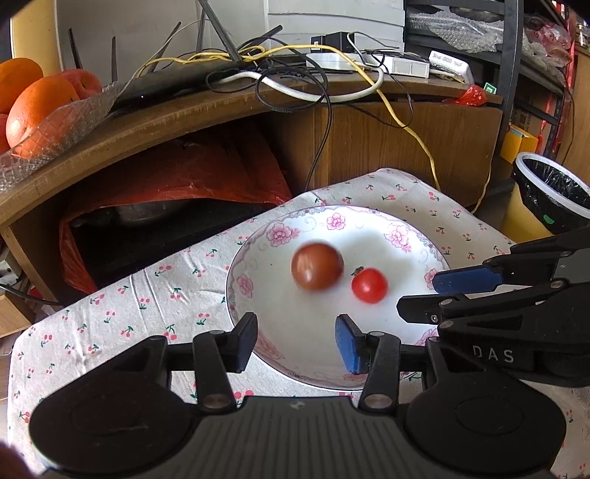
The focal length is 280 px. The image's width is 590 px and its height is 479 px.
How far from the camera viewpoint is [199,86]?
0.910 ft

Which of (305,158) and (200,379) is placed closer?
(200,379)

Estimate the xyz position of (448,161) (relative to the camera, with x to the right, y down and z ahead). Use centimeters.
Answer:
(26.5, -16.4, 41.0)

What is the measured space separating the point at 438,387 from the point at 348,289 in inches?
6.52

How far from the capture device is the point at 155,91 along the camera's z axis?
262 millimetres

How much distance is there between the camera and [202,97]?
0.237 meters

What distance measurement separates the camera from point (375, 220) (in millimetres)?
256

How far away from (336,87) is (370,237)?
172mm

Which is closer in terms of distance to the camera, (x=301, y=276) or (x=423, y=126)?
(x=301, y=276)

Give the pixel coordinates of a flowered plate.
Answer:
(405, 324)

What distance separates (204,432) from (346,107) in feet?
1.085

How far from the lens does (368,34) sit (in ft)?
1.652

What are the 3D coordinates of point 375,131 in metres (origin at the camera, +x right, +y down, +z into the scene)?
(0.103, -0.162, 0.325)

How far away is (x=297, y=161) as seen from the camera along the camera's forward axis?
413mm

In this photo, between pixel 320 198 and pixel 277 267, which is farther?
pixel 320 198

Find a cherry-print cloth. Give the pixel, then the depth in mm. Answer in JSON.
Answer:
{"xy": [110, 316], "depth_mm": 205}

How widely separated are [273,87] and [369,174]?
7.01 inches

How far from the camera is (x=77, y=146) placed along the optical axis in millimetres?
184

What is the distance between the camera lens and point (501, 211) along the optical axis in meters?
0.605
